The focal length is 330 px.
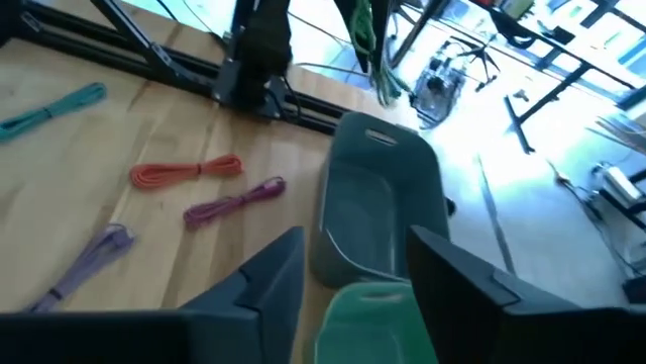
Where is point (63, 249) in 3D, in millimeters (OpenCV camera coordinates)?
(-311, 77, 379)

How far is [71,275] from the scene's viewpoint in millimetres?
362

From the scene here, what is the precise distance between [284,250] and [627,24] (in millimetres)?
5215

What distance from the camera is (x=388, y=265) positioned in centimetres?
54.5

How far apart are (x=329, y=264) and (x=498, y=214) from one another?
211.0cm

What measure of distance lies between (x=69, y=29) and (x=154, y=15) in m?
0.163

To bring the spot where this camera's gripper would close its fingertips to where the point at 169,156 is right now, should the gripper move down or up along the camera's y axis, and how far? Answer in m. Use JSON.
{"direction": "up", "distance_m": 0.060}

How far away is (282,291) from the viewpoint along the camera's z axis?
7.2 centimetres

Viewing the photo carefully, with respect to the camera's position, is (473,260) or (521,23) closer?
(473,260)

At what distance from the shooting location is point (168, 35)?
638 mm

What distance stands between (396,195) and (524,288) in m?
0.567

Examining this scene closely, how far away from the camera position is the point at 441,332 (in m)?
0.082

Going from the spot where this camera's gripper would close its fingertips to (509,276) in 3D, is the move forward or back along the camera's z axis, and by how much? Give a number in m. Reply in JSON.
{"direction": "back", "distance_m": 0.038}

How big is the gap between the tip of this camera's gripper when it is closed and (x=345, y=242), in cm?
43.7

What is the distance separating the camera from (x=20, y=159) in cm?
41.3

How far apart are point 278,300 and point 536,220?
2.729 m

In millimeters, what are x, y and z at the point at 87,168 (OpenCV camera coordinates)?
(-327, -20, 439)

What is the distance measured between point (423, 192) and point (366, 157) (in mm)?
125

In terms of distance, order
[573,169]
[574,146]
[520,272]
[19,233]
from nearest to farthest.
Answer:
[19,233] < [520,272] < [573,169] < [574,146]

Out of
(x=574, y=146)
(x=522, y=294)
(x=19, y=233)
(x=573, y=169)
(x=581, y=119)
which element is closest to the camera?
(x=522, y=294)

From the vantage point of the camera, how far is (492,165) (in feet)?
8.280

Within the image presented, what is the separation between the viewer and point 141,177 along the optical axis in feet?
1.480

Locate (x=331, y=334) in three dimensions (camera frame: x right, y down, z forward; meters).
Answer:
(0.003, 0.204, 0.444)

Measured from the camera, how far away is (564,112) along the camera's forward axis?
365.7 centimetres

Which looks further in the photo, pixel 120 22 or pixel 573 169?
pixel 573 169

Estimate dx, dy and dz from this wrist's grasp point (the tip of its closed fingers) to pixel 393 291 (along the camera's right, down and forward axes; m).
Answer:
(0.068, 0.114, 0.294)

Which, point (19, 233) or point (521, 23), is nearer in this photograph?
point (19, 233)
